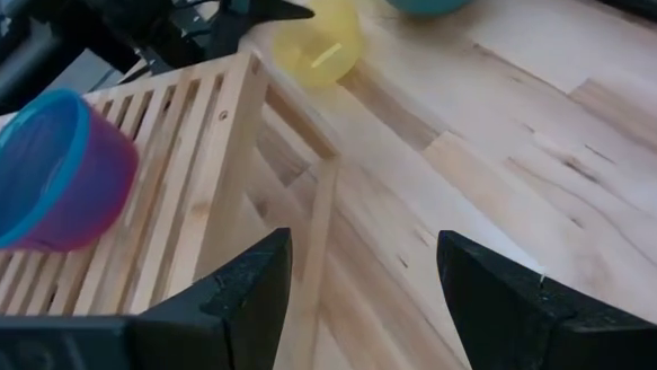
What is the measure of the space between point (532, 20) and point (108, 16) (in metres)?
0.513

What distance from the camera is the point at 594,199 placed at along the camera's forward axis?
0.295 m

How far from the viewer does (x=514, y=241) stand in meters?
0.308

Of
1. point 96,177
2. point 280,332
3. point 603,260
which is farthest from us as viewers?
point 603,260

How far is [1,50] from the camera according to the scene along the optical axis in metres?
0.796

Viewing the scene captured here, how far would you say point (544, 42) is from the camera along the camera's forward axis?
36.7 cm

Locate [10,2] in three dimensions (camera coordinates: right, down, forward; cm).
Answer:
(-60.5, -34.7, 69.5)

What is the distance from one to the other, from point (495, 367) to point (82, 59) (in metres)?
1.070

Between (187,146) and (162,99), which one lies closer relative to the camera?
(187,146)

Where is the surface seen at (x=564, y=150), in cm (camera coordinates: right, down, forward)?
(20.8, -3.1, 31.9)

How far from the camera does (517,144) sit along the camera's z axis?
1.109 feet

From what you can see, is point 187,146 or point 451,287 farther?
point 187,146

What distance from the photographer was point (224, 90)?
0.890 ft

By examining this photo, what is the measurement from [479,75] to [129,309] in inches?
14.90

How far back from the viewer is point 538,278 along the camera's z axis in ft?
0.242

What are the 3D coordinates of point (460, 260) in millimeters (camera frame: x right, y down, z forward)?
(32, 18, 89)

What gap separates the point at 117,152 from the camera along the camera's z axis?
0.259 m

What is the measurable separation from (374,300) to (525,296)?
286 mm

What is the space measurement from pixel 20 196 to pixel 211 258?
0.169 metres

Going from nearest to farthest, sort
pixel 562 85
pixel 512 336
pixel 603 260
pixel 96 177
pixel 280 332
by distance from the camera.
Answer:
1. pixel 512 336
2. pixel 280 332
3. pixel 96 177
4. pixel 603 260
5. pixel 562 85

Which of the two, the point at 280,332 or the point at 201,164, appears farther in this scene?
the point at 201,164

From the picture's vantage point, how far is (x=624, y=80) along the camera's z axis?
31.9 cm

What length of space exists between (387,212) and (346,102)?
0.156 m
